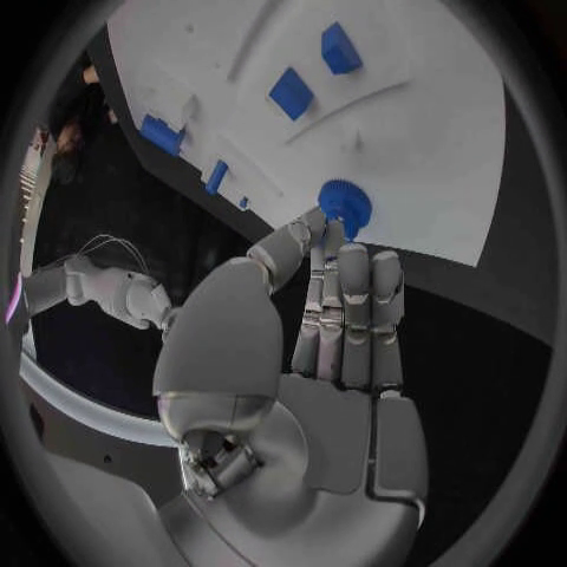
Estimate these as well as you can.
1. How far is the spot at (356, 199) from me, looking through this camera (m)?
0.136
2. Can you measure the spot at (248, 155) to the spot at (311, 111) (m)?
0.110
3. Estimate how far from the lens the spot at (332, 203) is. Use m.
0.154
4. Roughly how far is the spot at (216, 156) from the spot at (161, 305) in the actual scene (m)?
0.311
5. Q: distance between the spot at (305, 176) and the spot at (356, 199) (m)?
0.062
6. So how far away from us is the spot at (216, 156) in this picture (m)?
0.173
